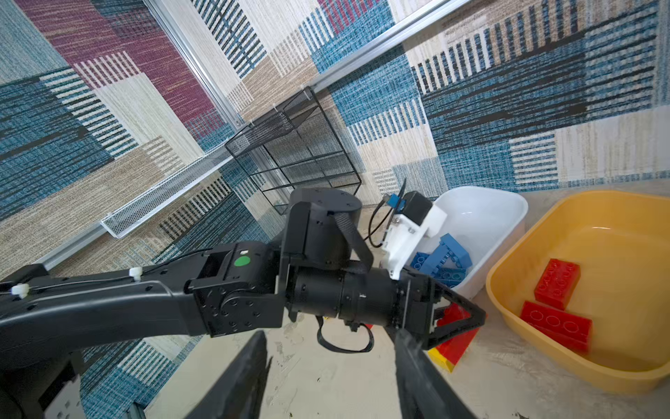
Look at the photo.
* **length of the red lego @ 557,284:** 7 centimeters
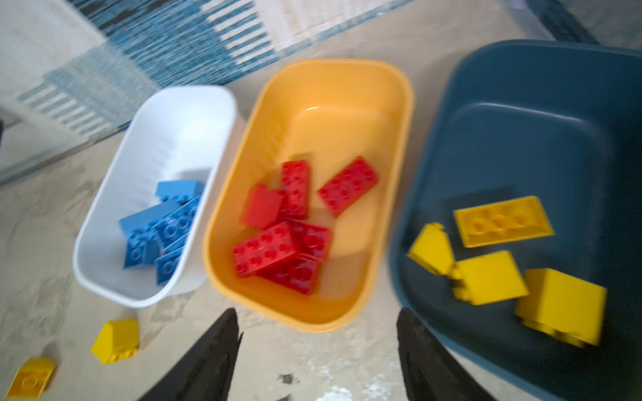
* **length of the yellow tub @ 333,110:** 24 centimeters
